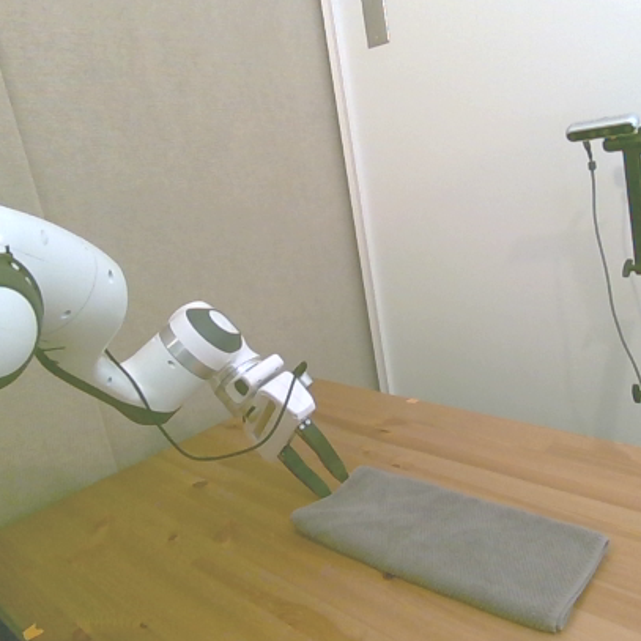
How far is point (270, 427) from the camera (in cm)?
92.1
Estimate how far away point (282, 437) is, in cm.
90.9
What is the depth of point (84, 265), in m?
0.627
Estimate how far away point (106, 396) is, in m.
0.771
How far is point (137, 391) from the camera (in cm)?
81.4
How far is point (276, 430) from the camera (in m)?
0.912
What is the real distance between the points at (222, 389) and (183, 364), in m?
0.100
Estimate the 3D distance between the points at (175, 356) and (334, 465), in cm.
26.3
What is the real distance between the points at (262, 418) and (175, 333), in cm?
19.0
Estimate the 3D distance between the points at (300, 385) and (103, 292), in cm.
30.7
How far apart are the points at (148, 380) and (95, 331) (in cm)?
17.7
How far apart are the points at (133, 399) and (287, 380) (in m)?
0.199
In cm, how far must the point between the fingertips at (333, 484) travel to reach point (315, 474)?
5.0
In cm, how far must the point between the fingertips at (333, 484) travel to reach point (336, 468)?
5.1
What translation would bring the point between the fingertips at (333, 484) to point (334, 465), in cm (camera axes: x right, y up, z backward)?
0.7, 3.7, 3.7
